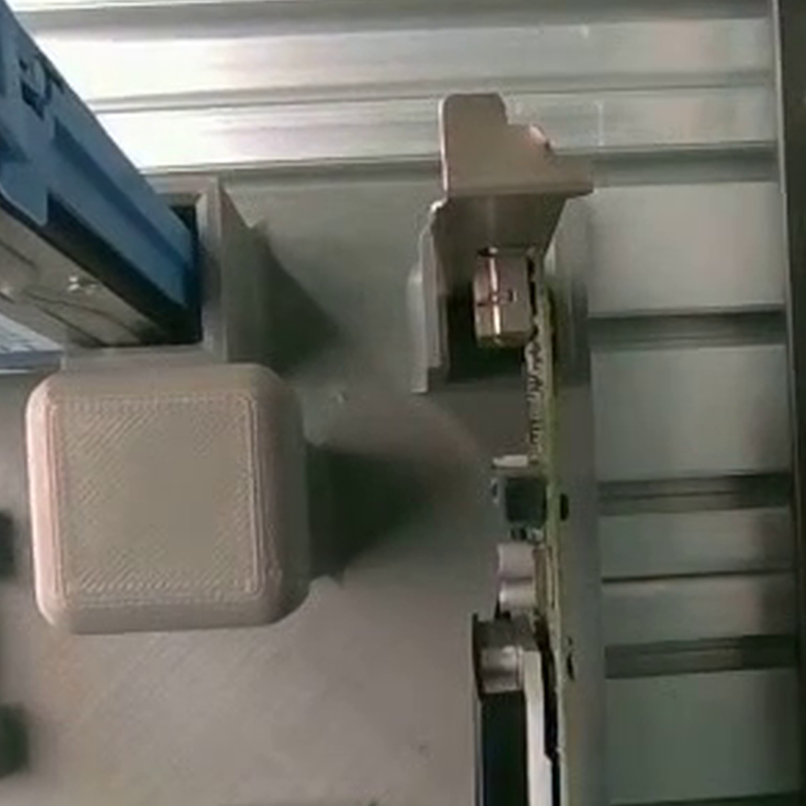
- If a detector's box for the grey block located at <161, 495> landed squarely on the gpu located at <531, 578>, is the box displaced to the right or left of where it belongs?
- right
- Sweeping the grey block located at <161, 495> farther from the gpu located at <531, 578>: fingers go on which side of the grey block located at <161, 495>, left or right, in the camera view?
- right
